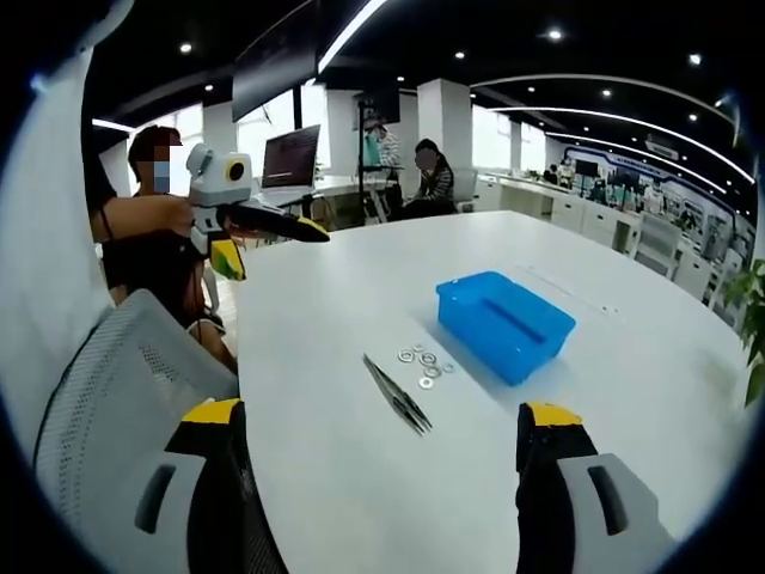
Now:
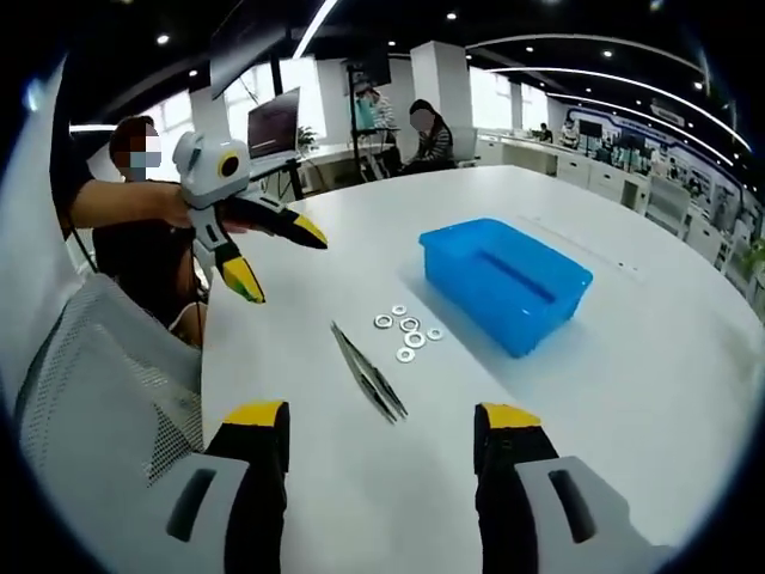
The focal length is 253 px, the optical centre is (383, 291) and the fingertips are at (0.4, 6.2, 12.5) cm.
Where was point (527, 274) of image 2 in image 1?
[523, 320]
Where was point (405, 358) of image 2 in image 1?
[426, 385]
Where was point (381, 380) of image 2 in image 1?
[409, 402]
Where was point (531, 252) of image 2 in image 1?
[526, 302]
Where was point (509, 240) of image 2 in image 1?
[509, 292]
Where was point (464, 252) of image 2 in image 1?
[472, 301]
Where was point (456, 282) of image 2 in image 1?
[464, 325]
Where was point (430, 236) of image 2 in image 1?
[444, 287]
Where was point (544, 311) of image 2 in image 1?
[535, 350]
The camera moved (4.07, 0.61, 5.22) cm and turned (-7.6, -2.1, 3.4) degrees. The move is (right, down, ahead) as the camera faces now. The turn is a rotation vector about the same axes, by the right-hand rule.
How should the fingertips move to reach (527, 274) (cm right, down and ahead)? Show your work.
In image 1: (523, 320)
Lens distortion: too large to triangulate
Estimated depth ≈ 27.2 cm
Right of the camera ≈ 17.5 cm
Down from the camera ≈ -2.1 cm
From the fingertips = (right, down, depth) - fingertips = (17.5, -2.1, 27.2) - (0.4, 6.2, 12.5) = (17.1, -8.3, 14.7) cm
Would closing now pinch that exact spot? no
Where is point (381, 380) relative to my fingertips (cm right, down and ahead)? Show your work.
In image 1: (409, 402)
Lens distortion: too large to triangulate
Estimated depth ≈ 19.1 cm
Right of the camera ≈ -0.2 cm
Down from the camera ≈ 7.1 cm
From the fingertips = (right, down, depth) - fingertips = (-0.2, 7.1, 19.1) - (0.4, 6.2, 12.5) = (-0.6, 0.9, 6.6) cm
Would closing now pinch that exact spot? no
